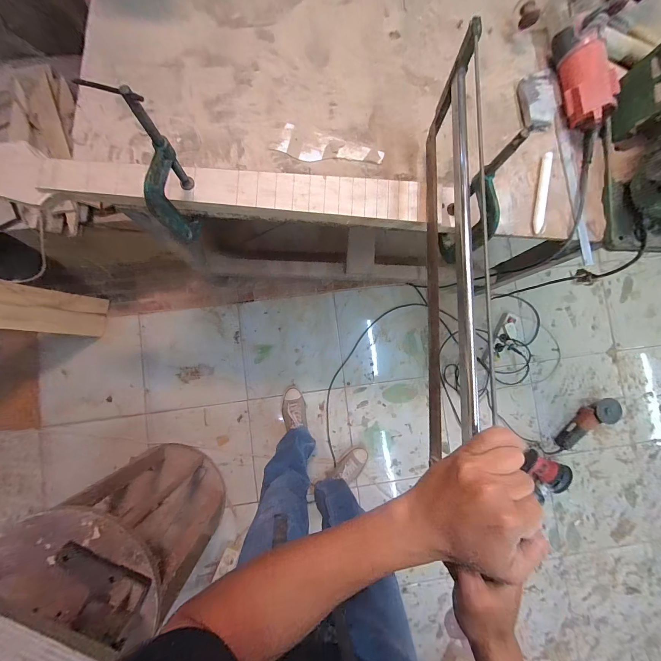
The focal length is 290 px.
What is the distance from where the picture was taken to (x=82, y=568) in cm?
64.3

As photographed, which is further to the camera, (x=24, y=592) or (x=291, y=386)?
(x=291, y=386)

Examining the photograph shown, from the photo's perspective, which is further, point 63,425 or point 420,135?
point 63,425

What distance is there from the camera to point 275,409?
117.7 cm

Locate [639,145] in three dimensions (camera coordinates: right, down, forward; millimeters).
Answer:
(526, -316, 497)

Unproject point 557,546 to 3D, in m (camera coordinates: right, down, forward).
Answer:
(0.913, 0.870, 1.173)

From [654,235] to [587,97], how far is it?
0.872 ft

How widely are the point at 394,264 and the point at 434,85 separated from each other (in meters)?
0.523

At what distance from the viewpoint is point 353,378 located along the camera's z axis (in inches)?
47.12

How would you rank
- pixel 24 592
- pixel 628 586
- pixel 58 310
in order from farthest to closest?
1. pixel 628 586
2. pixel 58 310
3. pixel 24 592

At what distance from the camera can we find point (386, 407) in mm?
1187

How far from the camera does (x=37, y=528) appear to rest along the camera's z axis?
64.9 centimetres

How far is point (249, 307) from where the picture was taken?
1.214m

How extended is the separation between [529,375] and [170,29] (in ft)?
4.993

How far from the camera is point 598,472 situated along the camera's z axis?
1.193 metres

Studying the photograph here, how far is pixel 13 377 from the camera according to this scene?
1.199 m

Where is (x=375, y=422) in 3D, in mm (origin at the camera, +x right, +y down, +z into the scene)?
(184, 377, 1197)

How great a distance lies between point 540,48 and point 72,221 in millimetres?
1161

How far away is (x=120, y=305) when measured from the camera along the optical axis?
1.184m

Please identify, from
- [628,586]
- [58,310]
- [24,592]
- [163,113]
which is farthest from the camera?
[628,586]

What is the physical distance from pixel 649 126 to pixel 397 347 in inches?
34.88

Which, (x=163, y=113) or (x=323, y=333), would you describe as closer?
(x=163, y=113)

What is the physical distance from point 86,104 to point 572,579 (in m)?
2.072
